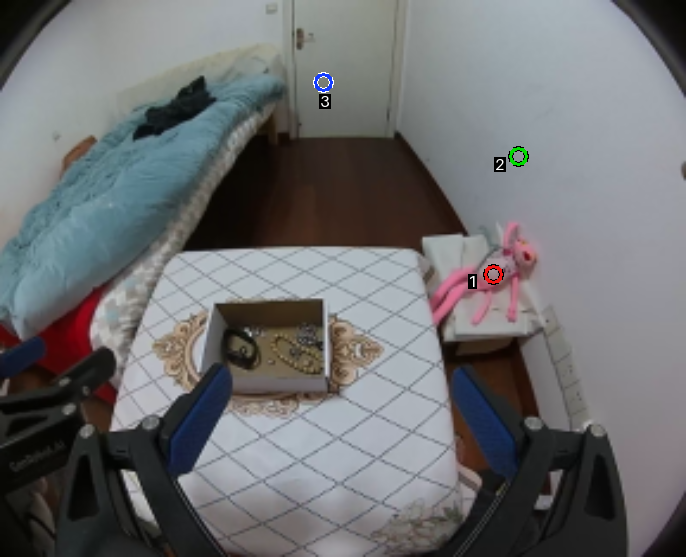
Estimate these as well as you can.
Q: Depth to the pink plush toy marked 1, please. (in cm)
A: 75.6 cm
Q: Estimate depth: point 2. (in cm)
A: 67.1 cm
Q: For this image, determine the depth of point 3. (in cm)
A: 161.2 cm
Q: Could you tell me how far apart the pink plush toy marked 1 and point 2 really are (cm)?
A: 43.7 cm
